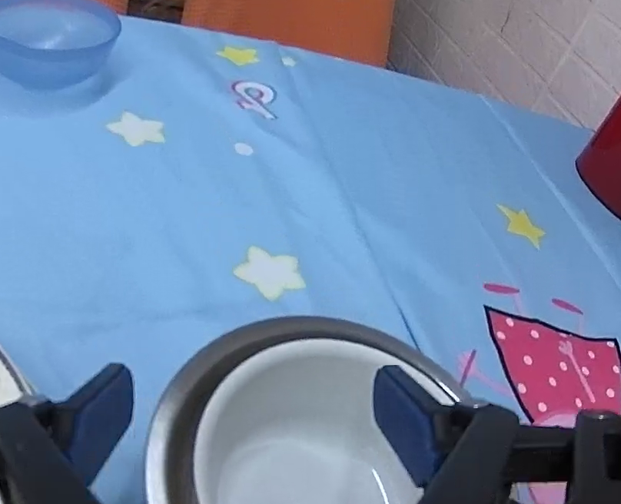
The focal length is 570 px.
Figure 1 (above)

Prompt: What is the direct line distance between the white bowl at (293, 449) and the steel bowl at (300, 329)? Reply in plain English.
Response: In the real scene, the white bowl at (293, 449) and the steel bowl at (300, 329) are separated by 5.3 cm, point to point.

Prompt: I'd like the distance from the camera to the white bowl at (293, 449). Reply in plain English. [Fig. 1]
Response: The white bowl at (293, 449) is at a depth of 23.1 cm.

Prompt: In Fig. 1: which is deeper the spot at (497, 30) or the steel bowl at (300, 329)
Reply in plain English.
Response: When the spot at (497, 30) and the steel bowl at (300, 329) are compared by camera distance, the farther is the spot at (497, 30).

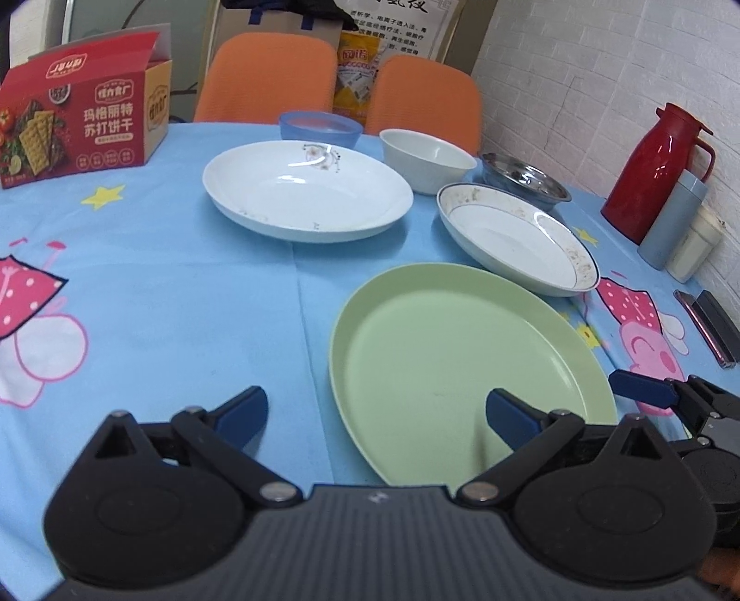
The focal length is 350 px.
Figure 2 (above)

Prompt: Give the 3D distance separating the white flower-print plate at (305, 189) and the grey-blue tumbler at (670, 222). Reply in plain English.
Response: Taking depth into account, the white flower-print plate at (305, 189) and the grey-blue tumbler at (670, 222) are 56.5 cm apart.

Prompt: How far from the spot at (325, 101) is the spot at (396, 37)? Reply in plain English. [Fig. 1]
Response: From the spot at (396, 37) to the spot at (325, 101) it is 83.8 cm.

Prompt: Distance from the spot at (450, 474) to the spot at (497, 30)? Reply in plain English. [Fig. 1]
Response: The distance separating the spot at (497, 30) and the spot at (450, 474) is roughly 98.3 cm.

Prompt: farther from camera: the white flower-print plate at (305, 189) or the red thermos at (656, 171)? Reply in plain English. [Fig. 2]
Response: Between the white flower-print plate at (305, 189) and the red thermos at (656, 171), the more distant from the lens is the red thermos.

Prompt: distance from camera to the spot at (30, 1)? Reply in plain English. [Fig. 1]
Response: Relative to the camera, the spot at (30, 1) sits at a depth of 35.2 cm.

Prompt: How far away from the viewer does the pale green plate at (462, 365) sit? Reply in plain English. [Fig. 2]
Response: The depth of the pale green plate at (462, 365) is 19.6 cm.

